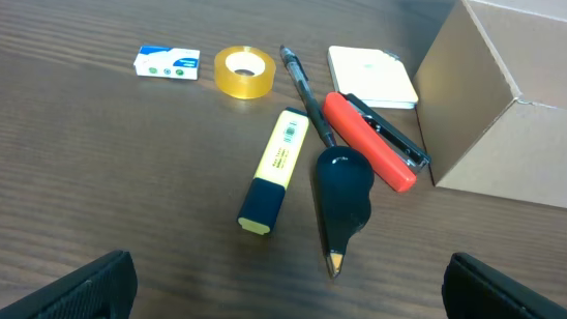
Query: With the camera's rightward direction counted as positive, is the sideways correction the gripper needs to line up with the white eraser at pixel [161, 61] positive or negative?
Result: negative
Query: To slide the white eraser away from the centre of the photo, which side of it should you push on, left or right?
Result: right
